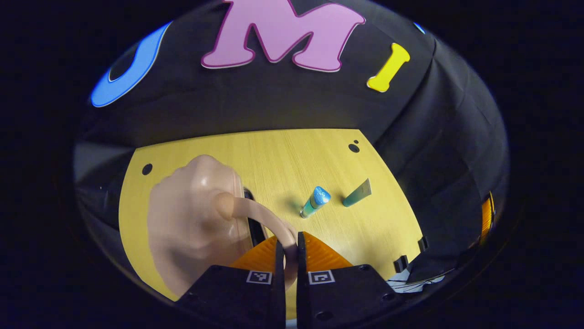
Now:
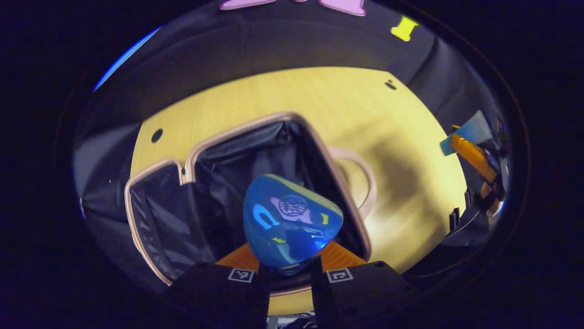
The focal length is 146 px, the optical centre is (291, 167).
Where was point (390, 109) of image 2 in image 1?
[342, 170]
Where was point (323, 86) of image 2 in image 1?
[283, 149]
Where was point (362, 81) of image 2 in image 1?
[323, 143]
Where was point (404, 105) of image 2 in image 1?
[361, 164]
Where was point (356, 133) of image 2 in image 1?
[298, 195]
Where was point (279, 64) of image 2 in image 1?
[252, 126]
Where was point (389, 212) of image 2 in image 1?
hidden
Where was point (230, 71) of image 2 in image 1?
[212, 127]
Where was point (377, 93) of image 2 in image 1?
[333, 155]
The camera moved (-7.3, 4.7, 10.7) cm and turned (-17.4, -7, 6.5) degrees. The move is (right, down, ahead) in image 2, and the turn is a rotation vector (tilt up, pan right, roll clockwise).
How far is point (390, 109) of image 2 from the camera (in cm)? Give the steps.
In image 1: (342, 170)
Lens distortion: too large to triangulate
Depth ≈ 33.2 cm
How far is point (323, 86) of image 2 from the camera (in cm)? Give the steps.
In image 1: (283, 149)
Lens distortion: too large to triangulate
Depth ≈ 34.7 cm
